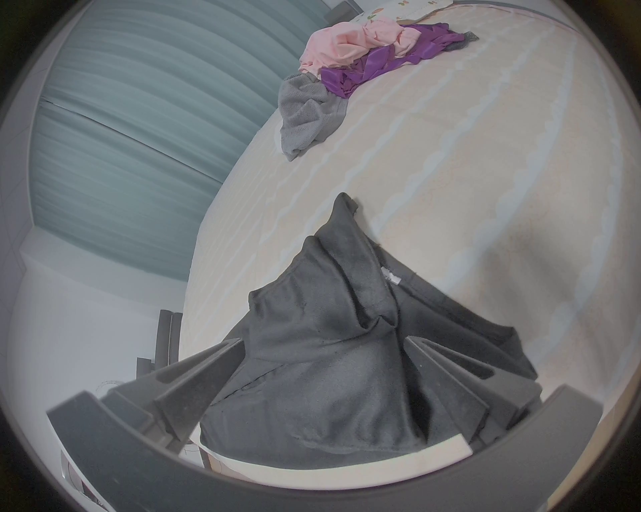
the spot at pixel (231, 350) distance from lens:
76 millimeters
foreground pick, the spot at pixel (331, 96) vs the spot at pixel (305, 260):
the spot at pixel (305, 260)
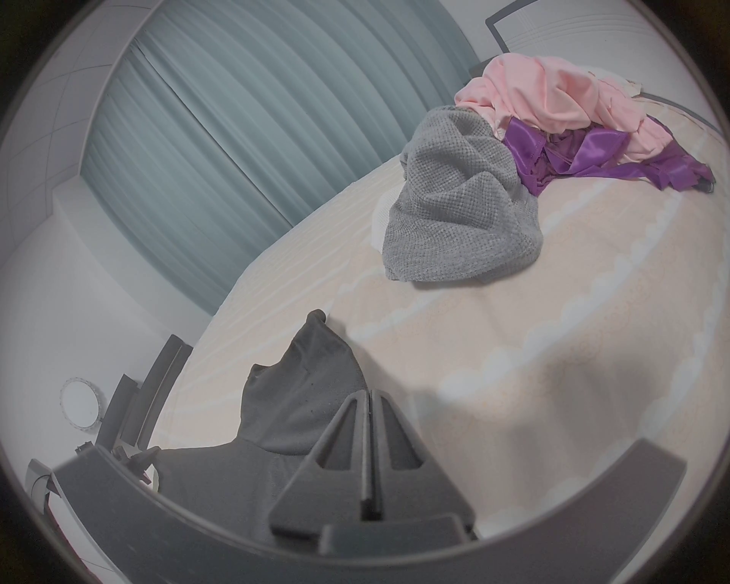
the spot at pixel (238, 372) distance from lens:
271 millimeters
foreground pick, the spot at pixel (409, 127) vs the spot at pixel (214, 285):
the spot at pixel (409, 127)
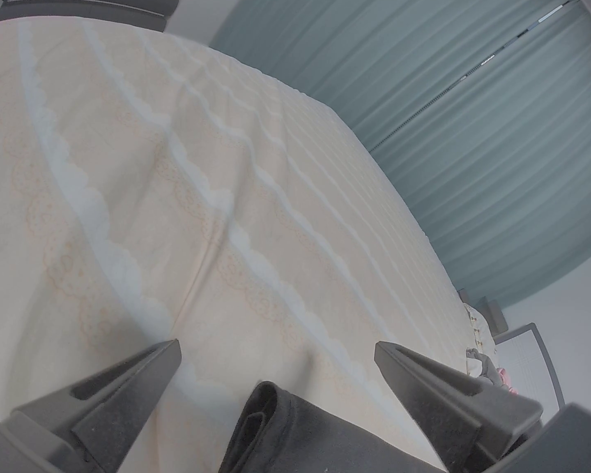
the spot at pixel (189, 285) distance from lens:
93 millimeters
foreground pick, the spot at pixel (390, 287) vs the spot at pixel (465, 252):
the spot at pixel (390, 287)
